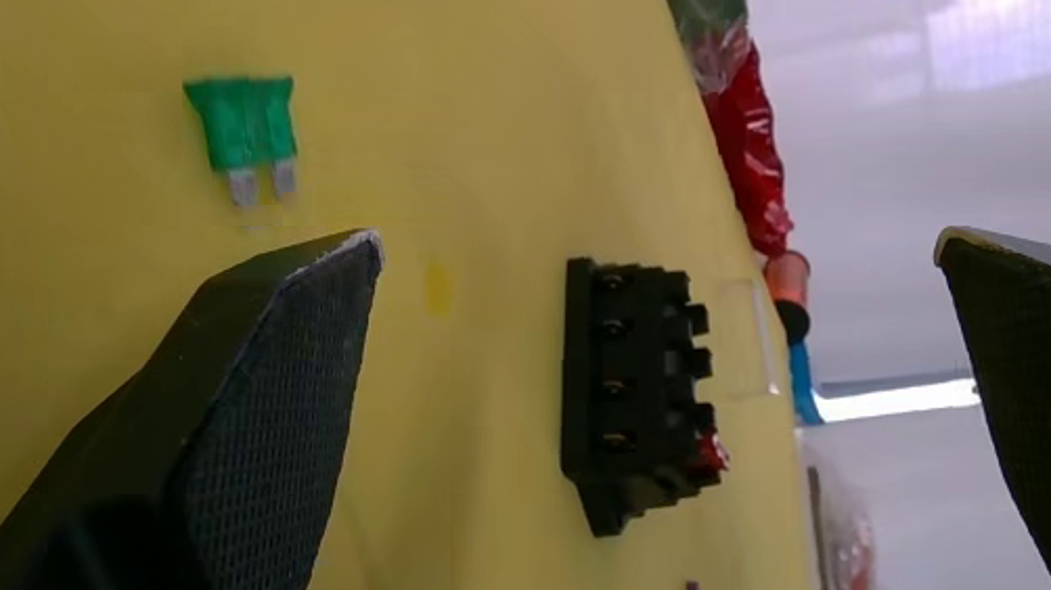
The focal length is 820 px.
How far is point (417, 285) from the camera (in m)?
0.15
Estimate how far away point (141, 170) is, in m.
0.10
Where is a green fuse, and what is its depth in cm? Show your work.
Pixel: (246, 128)
Edges: (238, 78), (247, 205)
Apparent size = √((247 − 238)² + (205 − 78)²) = 127 px
Physical size ≈ 1.9 cm
Distance = focal length × physical size ÷ apparent size = 820 × 1.9 ÷ 127 = 12.3 cm
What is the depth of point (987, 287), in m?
0.09
